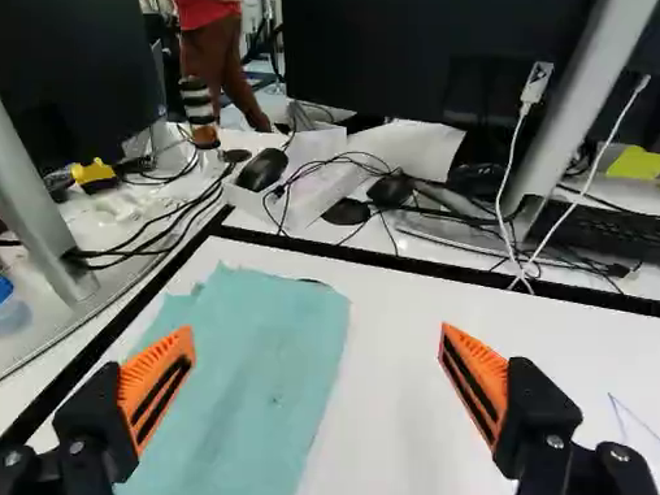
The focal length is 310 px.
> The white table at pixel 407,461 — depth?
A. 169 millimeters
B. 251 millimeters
B
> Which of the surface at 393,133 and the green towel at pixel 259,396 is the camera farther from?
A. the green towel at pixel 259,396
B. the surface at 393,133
B
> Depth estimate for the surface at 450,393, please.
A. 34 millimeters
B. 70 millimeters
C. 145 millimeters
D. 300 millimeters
D
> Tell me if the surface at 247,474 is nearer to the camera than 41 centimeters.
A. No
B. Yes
B
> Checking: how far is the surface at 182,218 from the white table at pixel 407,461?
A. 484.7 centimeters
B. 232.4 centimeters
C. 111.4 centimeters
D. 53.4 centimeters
D
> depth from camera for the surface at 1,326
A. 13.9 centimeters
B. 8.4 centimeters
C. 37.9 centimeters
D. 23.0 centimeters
C
